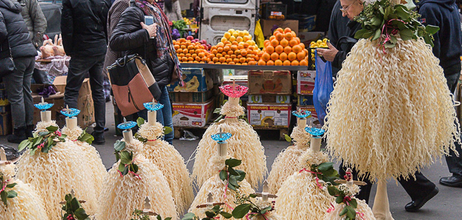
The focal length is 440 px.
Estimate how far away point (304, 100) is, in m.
5.129
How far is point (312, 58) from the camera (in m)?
4.129
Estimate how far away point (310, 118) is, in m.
5.184
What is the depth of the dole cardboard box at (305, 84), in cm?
507.4
